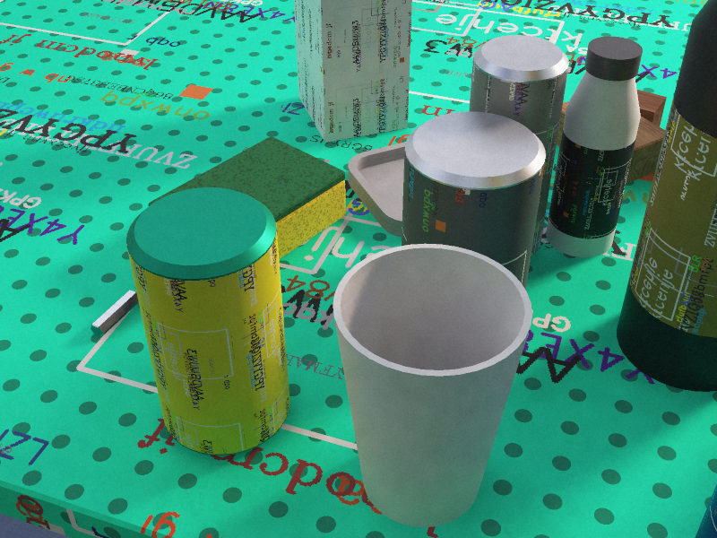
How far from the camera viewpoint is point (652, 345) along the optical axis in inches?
18.71

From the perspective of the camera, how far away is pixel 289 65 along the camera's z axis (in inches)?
30.67

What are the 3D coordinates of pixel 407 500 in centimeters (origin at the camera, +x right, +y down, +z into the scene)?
(2.2, 10.4, 39.9)

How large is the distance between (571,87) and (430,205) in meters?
0.341

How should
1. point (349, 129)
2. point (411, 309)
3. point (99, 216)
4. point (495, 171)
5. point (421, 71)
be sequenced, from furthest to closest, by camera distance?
point (421, 71) > point (349, 129) > point (99, 216) > point (495, 171) > point (411, 309)

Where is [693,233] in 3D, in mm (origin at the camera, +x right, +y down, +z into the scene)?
(160, -17, 424)

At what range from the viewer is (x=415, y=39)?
0.820 metres

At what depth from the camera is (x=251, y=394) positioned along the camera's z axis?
1.382 ft

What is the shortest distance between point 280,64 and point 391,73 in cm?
15.8

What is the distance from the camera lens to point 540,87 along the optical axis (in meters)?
0.482

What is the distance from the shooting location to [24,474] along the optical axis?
43.8cm

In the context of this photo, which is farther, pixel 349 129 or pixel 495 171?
pixel 349 129

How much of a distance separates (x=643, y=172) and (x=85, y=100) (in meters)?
0.445

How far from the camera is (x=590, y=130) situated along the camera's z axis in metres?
0.513

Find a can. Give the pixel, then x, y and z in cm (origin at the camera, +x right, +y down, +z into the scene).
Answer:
[212, 316], at (-6.3, 2.1, 38.4)

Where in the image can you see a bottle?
[596,150]

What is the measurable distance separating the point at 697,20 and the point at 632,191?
24.3 centimetres

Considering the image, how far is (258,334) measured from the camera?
1.324 ft

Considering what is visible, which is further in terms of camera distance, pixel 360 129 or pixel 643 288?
pixel 360 129
